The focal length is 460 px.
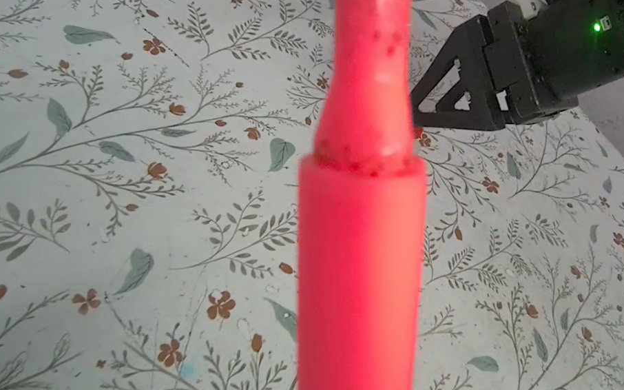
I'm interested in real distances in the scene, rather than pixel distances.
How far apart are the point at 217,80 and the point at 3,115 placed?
0.460 feet

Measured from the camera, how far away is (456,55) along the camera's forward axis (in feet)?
0.960

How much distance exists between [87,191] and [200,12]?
7.63 inches

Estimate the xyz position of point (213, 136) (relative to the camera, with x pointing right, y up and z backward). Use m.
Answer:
(-0.070, 0.040, -0.341)

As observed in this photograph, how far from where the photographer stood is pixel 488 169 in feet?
1.449

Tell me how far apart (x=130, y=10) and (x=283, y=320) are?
261 mm

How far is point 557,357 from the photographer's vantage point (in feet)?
1.141

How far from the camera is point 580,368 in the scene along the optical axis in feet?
1.148

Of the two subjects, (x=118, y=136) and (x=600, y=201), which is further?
(x=600, y=201)

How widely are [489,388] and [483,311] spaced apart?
54 millimetres

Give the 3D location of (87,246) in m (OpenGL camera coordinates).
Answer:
(-0.122, -0.026, -0.270)

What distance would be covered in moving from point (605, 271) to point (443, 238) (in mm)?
187

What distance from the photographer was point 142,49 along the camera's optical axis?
36.1 cm

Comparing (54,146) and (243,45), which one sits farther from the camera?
(243,45)

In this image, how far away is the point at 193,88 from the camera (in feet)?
1.178

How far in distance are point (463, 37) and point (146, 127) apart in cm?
21.8

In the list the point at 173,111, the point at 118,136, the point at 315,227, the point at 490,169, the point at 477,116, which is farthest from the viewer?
the point at 490,169

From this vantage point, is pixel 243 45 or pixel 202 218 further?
pixel 243 45

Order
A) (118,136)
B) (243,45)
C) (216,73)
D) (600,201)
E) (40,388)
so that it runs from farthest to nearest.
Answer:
1. (600,201)
2. (243,45)
3. (216,73)
4. (118,136)
5. (40,388)

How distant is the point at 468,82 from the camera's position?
0.291m

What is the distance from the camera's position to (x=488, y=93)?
0.283 metres

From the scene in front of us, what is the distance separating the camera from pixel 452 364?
1.020ft

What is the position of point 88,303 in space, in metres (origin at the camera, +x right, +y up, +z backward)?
(-0.115, -0.052, -0.255)
